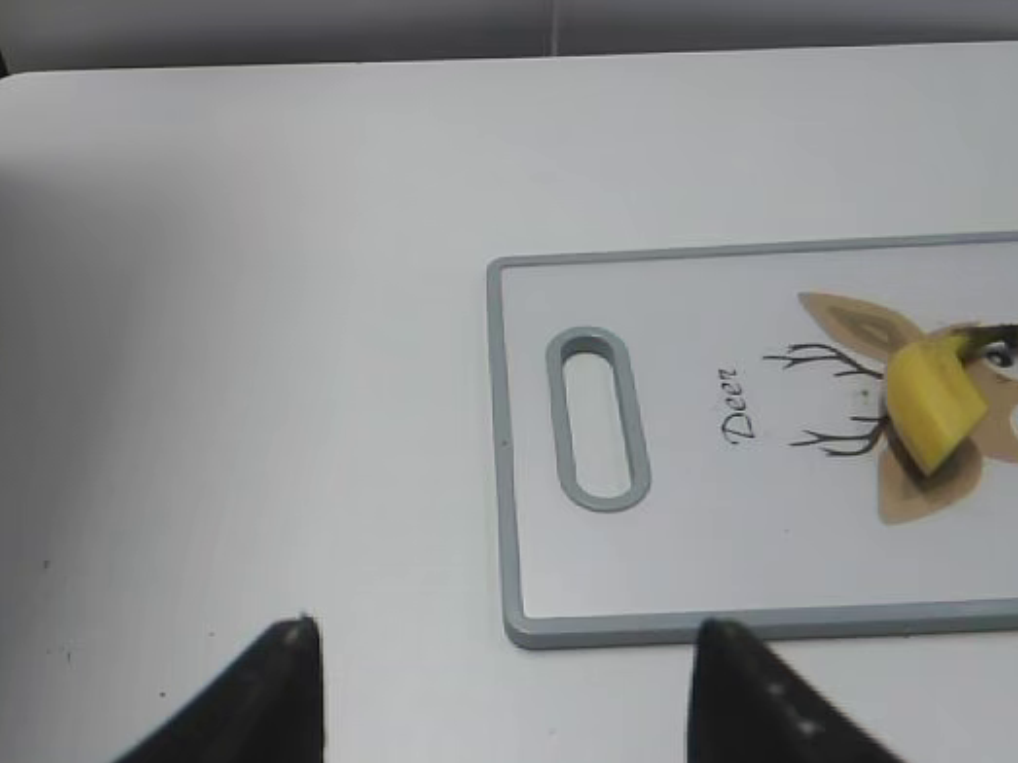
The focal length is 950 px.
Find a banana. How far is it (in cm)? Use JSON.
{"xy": [935, 403], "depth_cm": 40.4}
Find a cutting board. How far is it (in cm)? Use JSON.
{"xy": [765, 505], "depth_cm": 41.1}
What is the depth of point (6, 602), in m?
0.395
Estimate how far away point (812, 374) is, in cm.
45.8
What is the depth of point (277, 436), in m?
0.447
